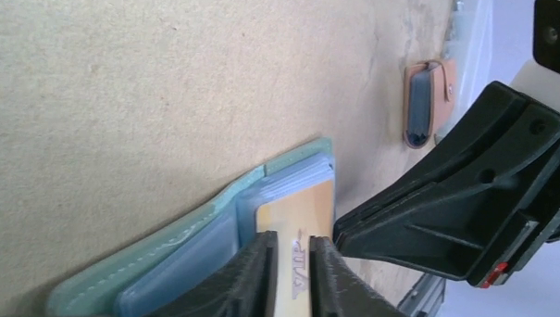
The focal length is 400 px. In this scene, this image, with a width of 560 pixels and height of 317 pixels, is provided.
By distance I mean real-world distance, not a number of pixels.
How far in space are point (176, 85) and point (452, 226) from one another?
0.529 feet

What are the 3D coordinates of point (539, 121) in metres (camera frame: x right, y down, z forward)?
(0.127, -0.018, 0.185)

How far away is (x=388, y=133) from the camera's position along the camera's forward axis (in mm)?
333

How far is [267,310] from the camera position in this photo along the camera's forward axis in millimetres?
109

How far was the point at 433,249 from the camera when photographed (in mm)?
217

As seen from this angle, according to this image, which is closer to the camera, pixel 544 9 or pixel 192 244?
pixel 192 244

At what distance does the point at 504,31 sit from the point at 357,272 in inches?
22.06

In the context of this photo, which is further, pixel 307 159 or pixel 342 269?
pixel 307 159

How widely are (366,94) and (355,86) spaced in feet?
0.07

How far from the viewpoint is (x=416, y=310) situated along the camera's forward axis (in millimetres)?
517

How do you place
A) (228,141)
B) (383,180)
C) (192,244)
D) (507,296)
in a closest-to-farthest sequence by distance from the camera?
1. (192,244)
2. (228,141)
3. (383,180)
4. (507,296)

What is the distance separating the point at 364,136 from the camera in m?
0.29

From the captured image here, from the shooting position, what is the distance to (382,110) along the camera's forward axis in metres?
0.32

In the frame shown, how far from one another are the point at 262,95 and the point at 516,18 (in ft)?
2.13

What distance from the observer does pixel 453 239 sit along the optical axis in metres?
0.21

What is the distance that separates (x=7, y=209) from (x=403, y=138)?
33.6 centimetres

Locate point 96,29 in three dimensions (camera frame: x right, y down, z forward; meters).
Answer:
(-0.048, -0.034, 0.109)

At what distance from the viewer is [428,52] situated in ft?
1.41

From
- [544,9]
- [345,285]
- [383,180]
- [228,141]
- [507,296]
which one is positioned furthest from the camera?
[507,296]

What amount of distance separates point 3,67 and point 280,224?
0.11 metres

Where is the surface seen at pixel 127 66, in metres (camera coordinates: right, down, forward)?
(-0.043, -0.026, 0.117)

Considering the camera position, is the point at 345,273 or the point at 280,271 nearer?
the point at 345,273

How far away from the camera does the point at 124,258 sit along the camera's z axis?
11.9 centimetres
